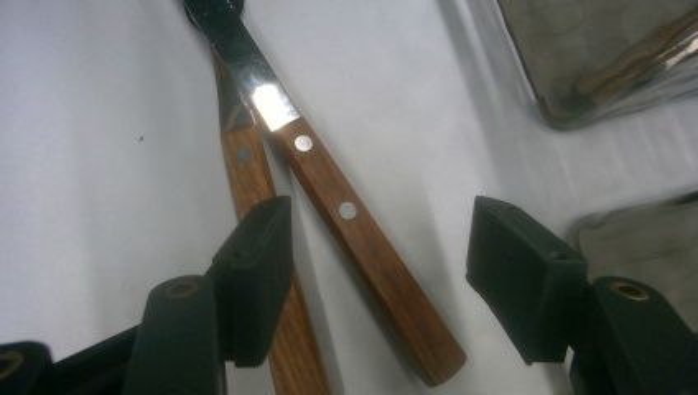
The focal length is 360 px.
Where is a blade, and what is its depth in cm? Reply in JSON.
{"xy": [214, 17], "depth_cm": 13.3}
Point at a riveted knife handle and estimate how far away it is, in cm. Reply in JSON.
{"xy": [430, 344], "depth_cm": 11.2}
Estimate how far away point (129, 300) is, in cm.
12.3
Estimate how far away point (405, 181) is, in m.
0.132
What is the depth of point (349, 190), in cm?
11.9
